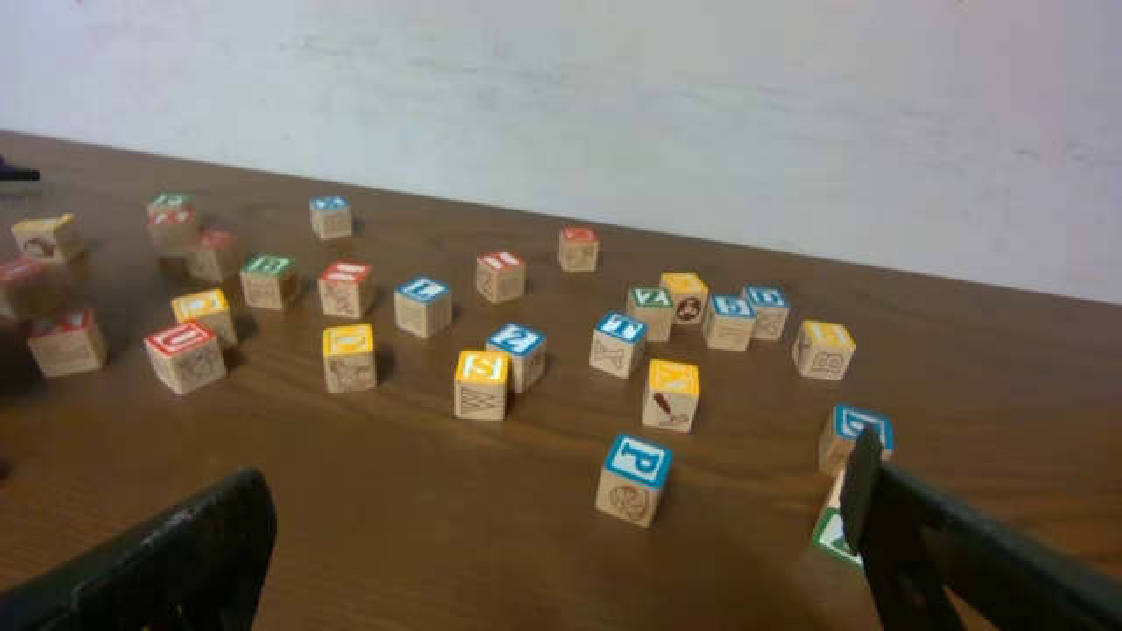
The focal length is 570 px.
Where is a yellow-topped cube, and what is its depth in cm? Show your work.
Pixel: (347, 340)
Edge pixels: (347, 326), (351, 390)
Span in pixels = sqrt((351 - 347)^2 + (390 - 326)^2) = 64 px
True span ≈ 4.0 cm
Distance = focal length * true span / span in pixels = 570 * 4.0 / 64 = 35.6 cm
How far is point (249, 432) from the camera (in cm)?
32.5
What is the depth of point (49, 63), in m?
0.664
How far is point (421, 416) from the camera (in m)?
0.348
